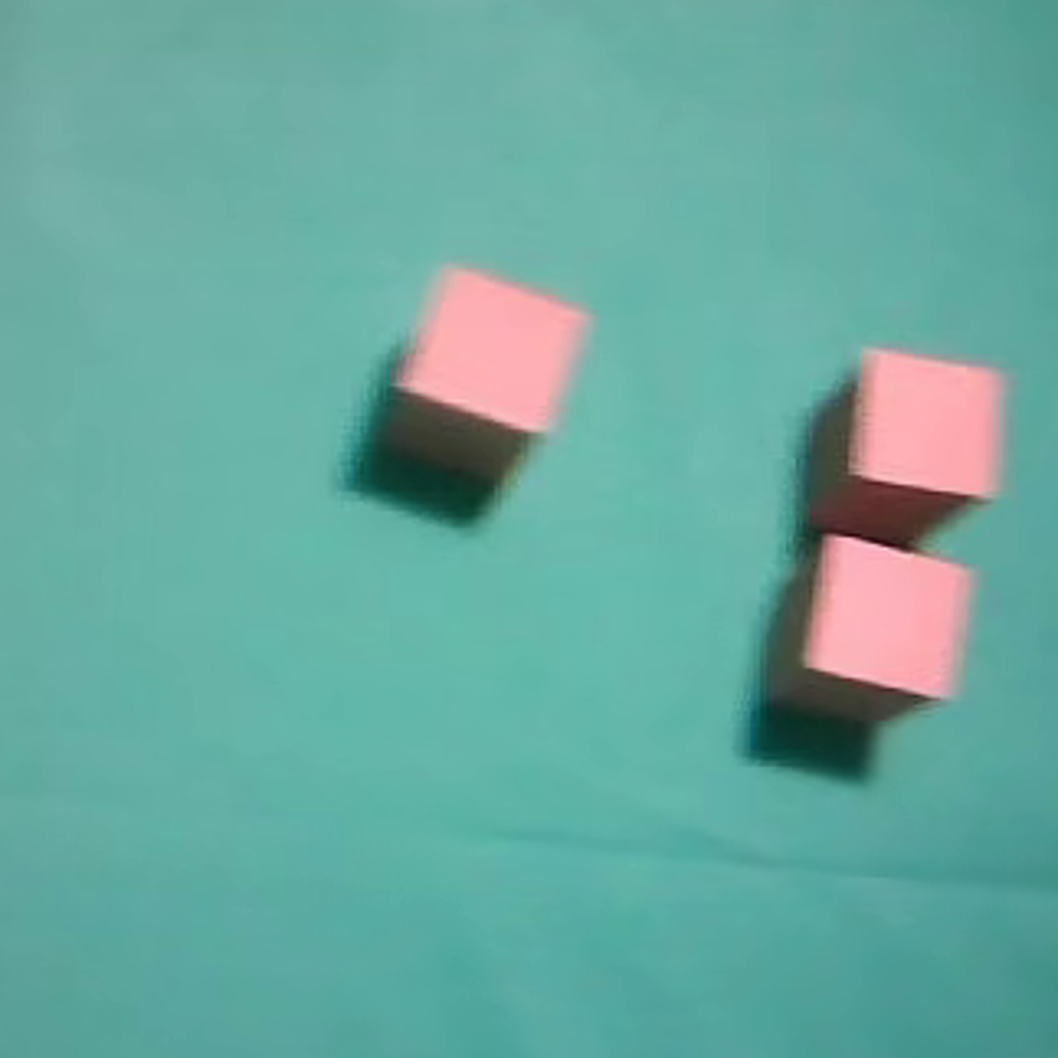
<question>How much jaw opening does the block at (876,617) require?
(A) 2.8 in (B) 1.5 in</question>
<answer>B</answer>
